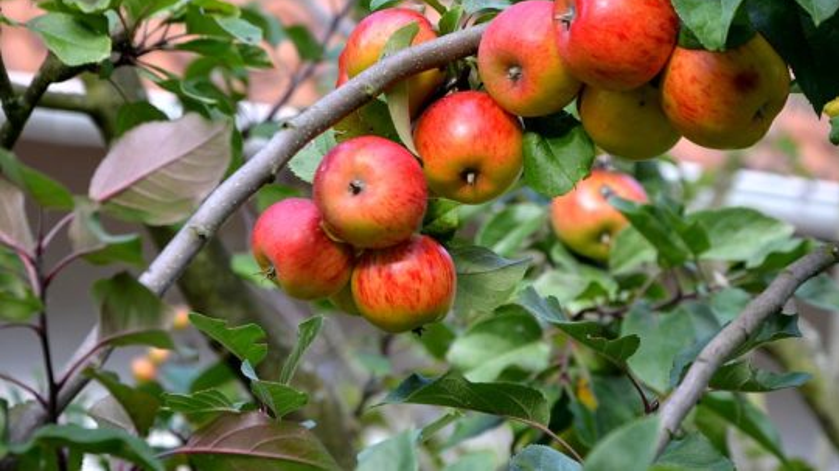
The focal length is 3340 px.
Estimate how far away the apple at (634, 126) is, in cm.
179.5
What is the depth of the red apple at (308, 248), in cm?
179.9
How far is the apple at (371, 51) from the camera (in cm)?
183.9
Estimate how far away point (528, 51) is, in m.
1.787
